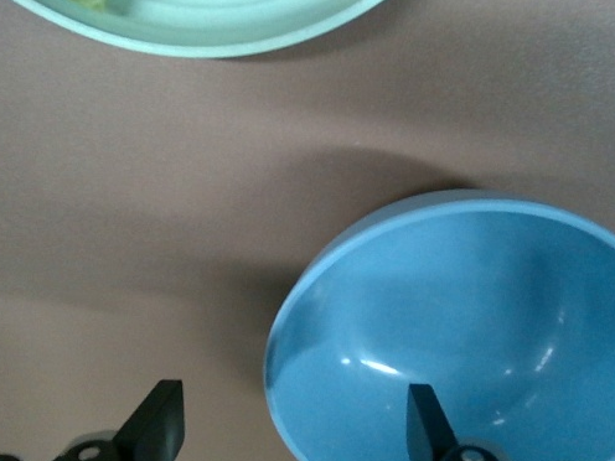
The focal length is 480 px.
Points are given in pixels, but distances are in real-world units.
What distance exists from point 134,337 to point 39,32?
13.3 centimetres

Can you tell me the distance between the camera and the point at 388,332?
8.36 inches

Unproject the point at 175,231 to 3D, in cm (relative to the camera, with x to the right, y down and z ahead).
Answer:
(-5.5, 0.0, 20.4)

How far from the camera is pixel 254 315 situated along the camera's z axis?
219mm

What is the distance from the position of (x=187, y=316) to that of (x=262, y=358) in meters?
0.040

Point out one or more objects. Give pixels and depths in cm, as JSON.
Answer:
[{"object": "blue bowl", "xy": [482, 329], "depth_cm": 20.7}]

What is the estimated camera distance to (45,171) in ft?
0.645

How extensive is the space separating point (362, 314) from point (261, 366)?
0.193ft

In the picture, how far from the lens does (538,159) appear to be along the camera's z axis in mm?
181

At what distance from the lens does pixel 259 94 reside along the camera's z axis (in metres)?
0.178

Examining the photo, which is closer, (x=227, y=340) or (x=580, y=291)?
(x=580, y=291)

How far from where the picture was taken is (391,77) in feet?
0.565

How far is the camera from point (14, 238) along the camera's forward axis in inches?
8.28

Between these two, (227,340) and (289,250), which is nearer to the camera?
(289,250)

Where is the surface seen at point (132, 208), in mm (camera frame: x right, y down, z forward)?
(-72, -9, 201)

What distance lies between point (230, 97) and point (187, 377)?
137 mm

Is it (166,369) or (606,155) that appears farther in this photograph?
(166,369)

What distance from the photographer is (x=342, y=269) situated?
198 mm
